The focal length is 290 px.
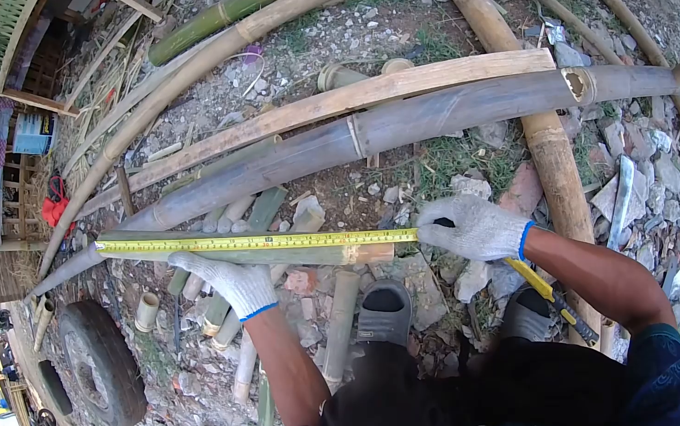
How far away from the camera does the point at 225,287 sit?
13.44 inches

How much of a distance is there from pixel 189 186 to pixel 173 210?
0.072 m

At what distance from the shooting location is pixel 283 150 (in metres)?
0.468

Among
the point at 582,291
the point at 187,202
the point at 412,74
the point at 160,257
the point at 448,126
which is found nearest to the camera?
the point at 582,291

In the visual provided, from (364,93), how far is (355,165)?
0.514 ft

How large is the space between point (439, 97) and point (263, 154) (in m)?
0.307

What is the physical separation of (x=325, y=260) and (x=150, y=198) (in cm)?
69.7

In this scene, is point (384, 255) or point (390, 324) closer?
point (384, 255)

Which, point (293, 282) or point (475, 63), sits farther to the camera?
point (293, 282)

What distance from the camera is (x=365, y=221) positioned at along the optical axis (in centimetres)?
58.5

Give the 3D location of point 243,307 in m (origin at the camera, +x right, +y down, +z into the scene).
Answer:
(-0.129, 0.124, 0.349)

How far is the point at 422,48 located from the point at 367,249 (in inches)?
18.87

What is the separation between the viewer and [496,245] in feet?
0.948

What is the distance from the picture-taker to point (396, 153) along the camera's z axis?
0.582 m

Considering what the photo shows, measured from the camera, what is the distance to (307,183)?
2.013 ft

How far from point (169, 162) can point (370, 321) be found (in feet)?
2.140

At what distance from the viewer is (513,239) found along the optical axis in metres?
0.275

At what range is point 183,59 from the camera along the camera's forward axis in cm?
72.2

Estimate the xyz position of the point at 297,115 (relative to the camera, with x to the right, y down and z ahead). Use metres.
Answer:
(-0.086, -0.198, 0.549)

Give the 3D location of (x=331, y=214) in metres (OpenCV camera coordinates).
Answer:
(-0.019, 0.004, 0.606)

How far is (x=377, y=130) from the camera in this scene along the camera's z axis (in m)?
0.426

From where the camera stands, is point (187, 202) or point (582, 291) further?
point (187, 202)

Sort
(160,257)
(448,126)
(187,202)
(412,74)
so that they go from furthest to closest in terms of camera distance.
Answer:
(187,202) > (412,74) > (448,126) > (160,257)
